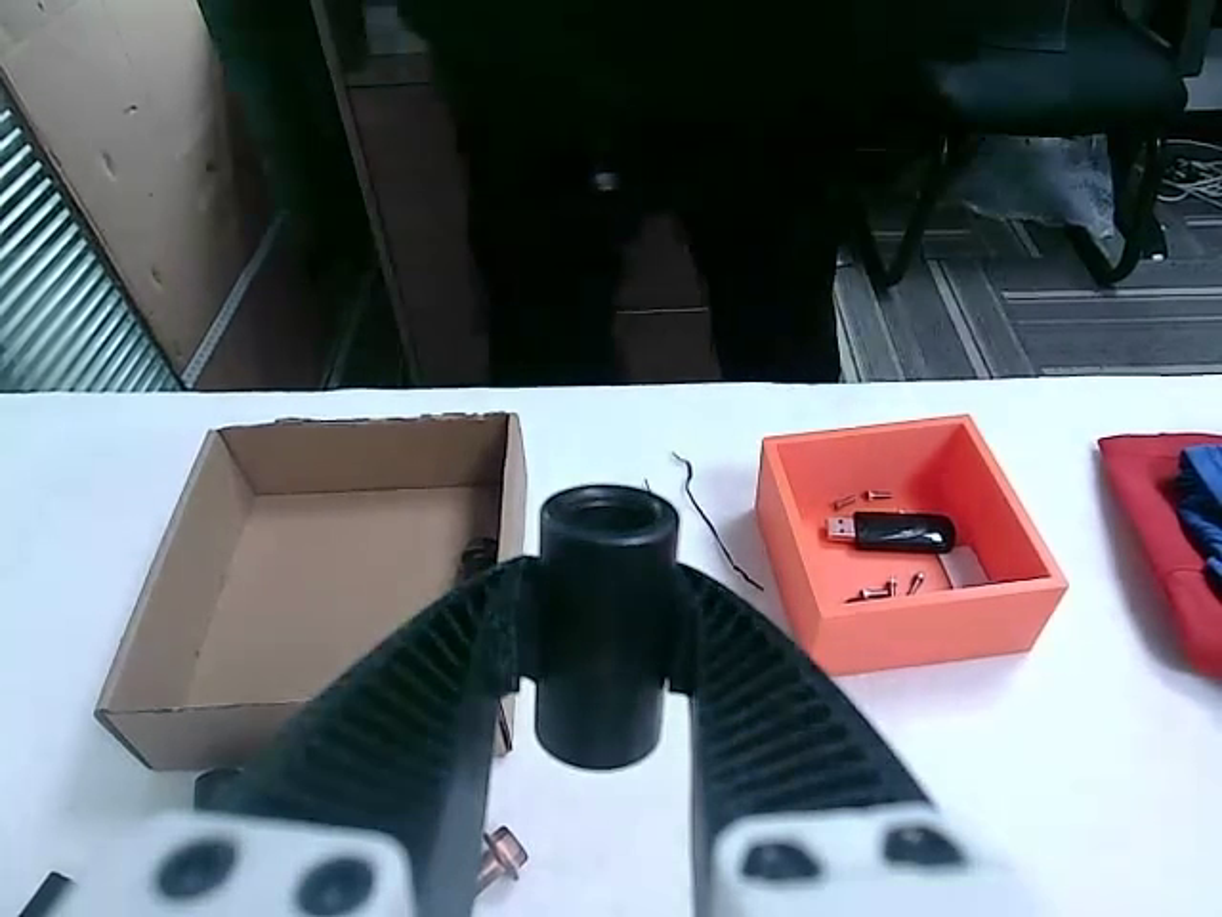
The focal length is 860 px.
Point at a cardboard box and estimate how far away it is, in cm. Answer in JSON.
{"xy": [316, 533], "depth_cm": 43.1}
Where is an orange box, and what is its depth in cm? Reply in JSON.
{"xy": [936, 467], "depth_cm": 41.7}
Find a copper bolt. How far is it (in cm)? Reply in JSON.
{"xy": [503, 858], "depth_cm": 30.8}
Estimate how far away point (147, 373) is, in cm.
111.5
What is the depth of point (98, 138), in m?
1.037
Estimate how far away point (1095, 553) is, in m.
0.407
